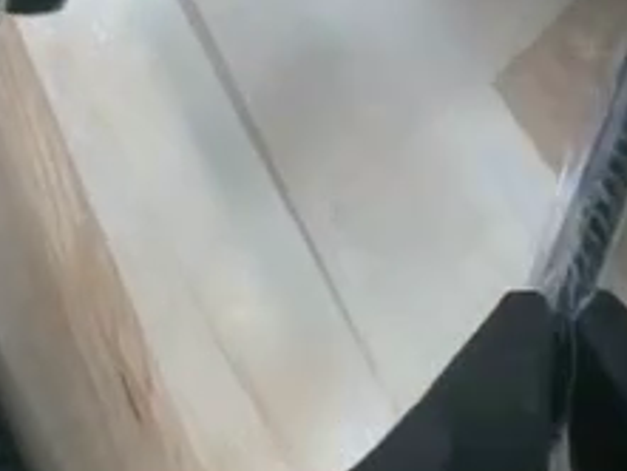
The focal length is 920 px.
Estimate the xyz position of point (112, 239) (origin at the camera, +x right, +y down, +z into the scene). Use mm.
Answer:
(-41, 0, 203)

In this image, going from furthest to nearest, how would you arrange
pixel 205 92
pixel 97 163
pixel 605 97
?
pixel 97 163 > pixel 205 92 > pixel 605 97

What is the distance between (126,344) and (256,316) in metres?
0.038

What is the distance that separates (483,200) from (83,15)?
0.117 meters

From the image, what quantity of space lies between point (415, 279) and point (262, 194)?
38mm

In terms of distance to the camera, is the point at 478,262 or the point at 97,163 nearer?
the point at 478,262

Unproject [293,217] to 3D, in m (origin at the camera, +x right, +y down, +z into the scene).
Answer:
(-0.003, -0.003, 0.167)

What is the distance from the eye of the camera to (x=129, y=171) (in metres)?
0.200

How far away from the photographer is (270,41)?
17.3 cm

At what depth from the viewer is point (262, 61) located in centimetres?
17.4

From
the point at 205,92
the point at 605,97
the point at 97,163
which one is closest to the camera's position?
the point at 605,97

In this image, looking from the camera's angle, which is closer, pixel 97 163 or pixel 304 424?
pixel 304 424

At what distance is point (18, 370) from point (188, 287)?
0.059 meters

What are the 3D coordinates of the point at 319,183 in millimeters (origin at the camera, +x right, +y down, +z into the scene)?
(1, -9, 163)

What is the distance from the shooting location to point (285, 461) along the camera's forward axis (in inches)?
6.49

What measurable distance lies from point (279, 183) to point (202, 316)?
0.031 m

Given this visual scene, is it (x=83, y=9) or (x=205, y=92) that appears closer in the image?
(x=205, y=92)

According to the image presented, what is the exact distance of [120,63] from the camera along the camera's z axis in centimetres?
20.4

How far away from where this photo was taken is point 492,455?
0.215 ft

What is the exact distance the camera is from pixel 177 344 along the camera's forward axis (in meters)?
0.186

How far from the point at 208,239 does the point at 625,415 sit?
0.119 meters

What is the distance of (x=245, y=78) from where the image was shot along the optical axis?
17.7cm

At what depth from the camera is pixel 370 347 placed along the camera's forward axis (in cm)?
15.3
